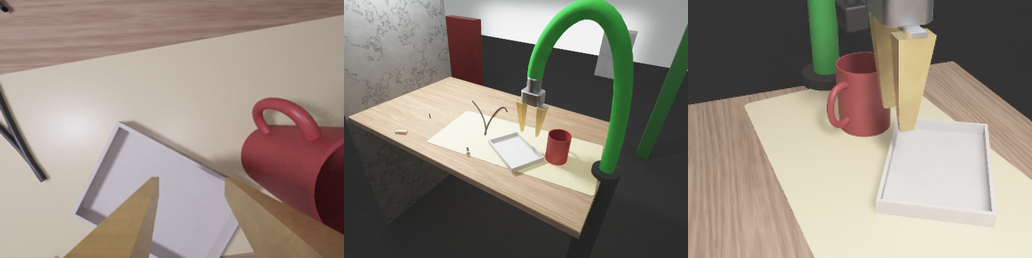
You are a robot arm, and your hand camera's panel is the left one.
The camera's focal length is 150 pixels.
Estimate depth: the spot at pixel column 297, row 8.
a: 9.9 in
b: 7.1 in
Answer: b
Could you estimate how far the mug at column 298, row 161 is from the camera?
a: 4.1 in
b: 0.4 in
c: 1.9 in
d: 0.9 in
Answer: a
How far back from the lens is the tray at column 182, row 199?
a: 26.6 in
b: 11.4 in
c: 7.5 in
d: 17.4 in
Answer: c
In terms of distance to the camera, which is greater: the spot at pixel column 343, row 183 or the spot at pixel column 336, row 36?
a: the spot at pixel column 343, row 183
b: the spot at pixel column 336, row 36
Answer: b
